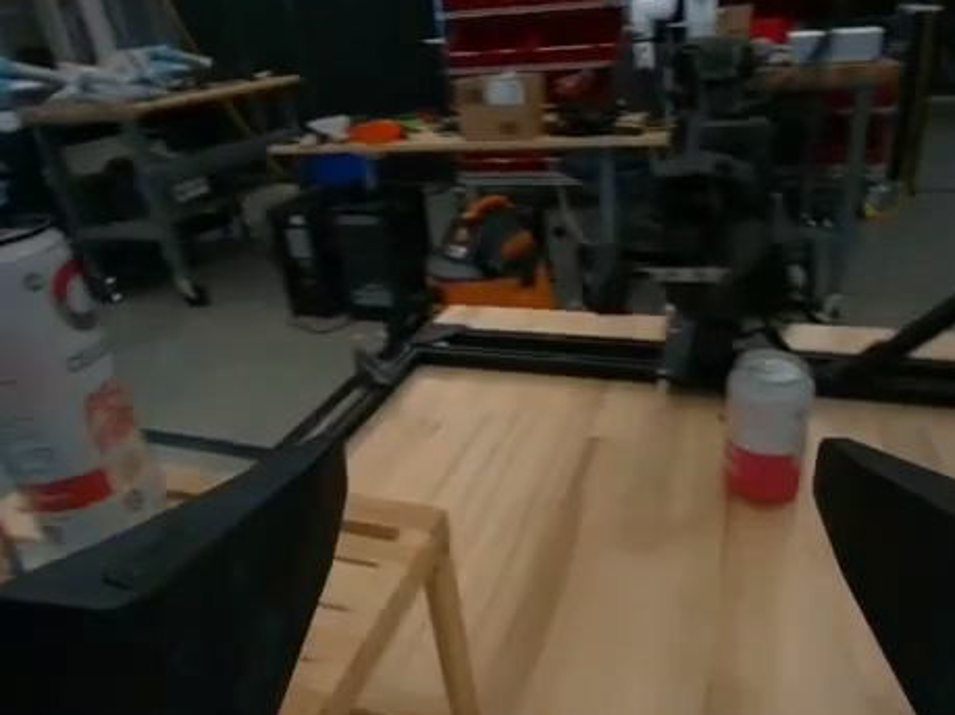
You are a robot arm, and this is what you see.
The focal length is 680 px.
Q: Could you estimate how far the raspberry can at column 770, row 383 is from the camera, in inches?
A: 20.9
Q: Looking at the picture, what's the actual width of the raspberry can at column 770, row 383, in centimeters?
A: 6.2
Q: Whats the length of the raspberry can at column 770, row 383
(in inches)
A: 5.2
